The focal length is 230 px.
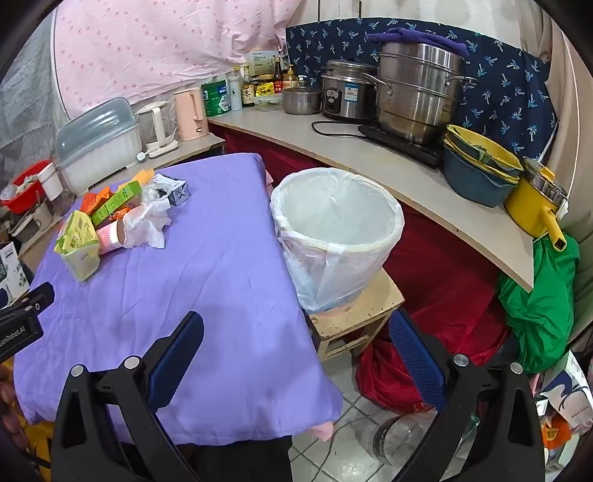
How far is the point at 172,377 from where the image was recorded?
71 millimetres

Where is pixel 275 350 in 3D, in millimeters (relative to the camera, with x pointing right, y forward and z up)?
(-28, 262, -124)

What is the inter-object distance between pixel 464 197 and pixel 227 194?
1.878ft

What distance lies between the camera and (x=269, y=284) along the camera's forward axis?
33.0cm

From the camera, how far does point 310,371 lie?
248 millimetres

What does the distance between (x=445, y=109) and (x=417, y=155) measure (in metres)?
0.173

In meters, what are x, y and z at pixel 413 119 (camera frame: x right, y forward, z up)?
(0.318, 0.506, 0.360)

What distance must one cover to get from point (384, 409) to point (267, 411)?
83.6cm

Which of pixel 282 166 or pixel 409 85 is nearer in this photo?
pixel 409 85

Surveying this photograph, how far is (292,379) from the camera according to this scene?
9.41 inches

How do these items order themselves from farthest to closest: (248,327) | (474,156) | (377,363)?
(377,363) → (474,156) → (248,327)

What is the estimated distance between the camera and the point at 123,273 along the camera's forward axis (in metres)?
0.323

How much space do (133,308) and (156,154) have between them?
744 millimetres

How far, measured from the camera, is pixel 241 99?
98.8 centimetres

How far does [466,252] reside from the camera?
1.445 ft

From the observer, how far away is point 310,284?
1.294 feet

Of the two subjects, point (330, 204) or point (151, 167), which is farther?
point (151, 167)

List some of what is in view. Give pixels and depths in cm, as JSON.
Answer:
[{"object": "small wooden stool", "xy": [356, 314], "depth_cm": 54.9}]
